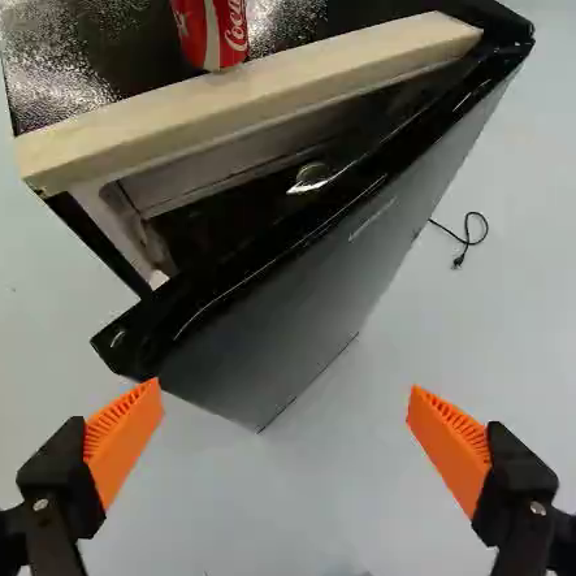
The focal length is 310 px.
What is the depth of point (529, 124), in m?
1.46
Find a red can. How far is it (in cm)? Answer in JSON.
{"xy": [211, 24], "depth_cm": 24.2}
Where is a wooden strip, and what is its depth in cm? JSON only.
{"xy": [141, 131], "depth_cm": 25.2}
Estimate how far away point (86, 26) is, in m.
0.33
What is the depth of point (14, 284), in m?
1.03
